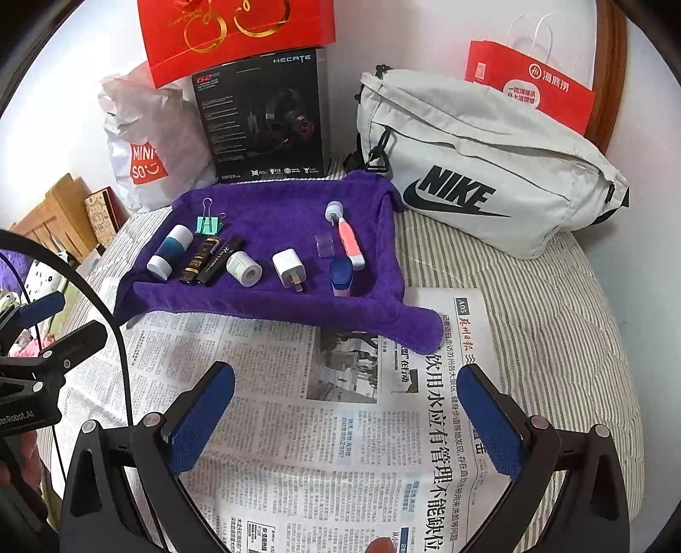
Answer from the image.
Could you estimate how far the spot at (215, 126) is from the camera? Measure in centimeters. about 34cm
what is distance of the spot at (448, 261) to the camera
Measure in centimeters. about 30cm
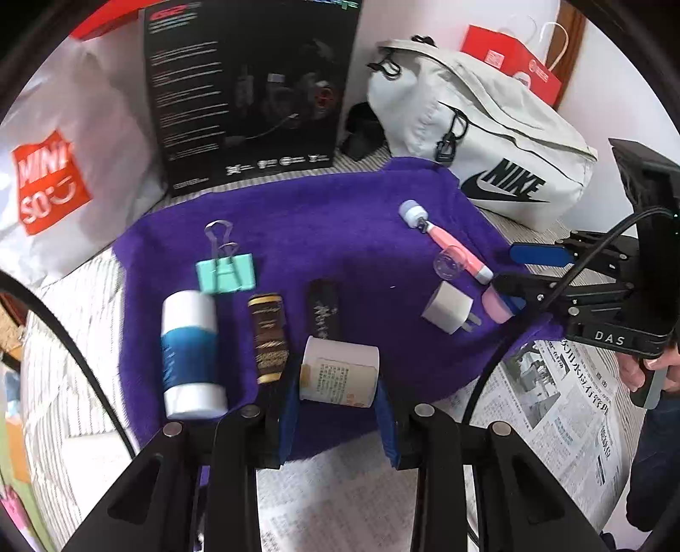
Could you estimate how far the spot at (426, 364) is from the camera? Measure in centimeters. about 18cm
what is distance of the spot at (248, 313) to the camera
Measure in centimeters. about 18cm
